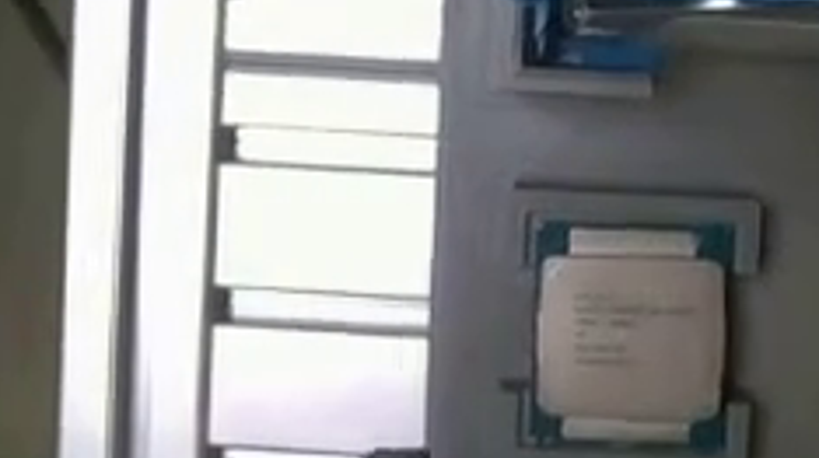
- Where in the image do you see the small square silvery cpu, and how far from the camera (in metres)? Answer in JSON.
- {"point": [628, 330], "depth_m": 0.313}
